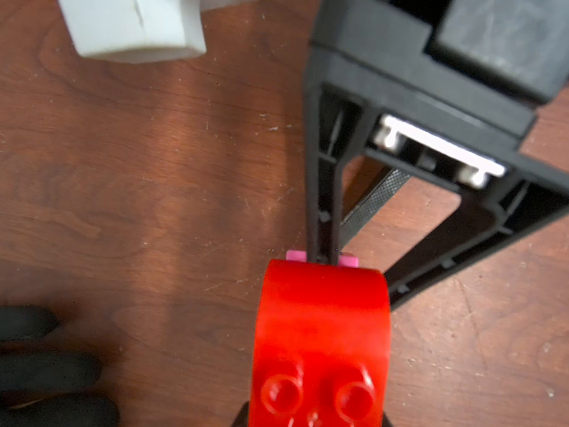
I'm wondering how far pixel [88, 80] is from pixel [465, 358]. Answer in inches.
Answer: 10.3 inches
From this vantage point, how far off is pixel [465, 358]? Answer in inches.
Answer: 6.1 inches
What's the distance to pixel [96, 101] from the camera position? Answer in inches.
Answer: 7.3 inches
